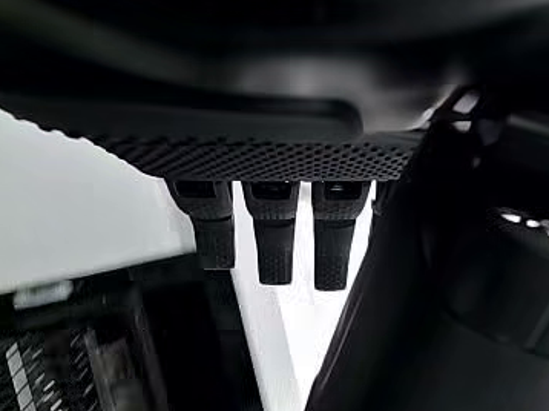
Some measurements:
[request] Depth to the spot at pixel (512, 408), please.
[reply] Approximately 6.1 centimetres
[request] Which is closest to the camera between the spot at pixel (0, 367) and the spot at pixel (542, 298)?
[reply] The spot at pixel (542, 298)
[request] Please tell me whether the spot at pixel (141, 124) or the spot at pixel (118, 215) is farther from the camera.
[reply] The spot at pixel (118, 215)
[request] How far does the spot at pixel (315, 52) lie from the point of view of this shot?
[reply] Approximately 5.5 centimetres
